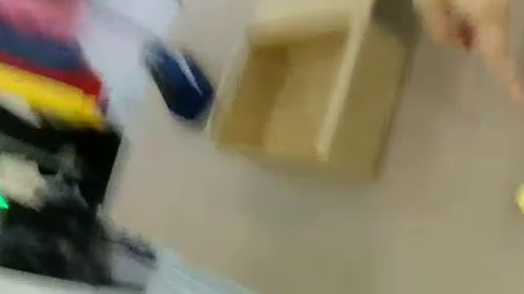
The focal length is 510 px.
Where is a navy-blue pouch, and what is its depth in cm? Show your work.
Position in the image: (180, 82)
Edge pixels: (159, 91), (202, 68)
Size in pixels = √((202 - 159)² + (91 - 68)²) = 49 px
True size ≈ 8.7 cm
Distance = focal length × true size / size in pixels = 510 × 8.7 / 49 = 90.6 cm
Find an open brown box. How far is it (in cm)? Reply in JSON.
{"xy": [314, 91], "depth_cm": 71.9}
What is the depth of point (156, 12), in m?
3.621
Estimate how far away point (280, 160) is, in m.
0.643
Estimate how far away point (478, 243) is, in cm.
49.7
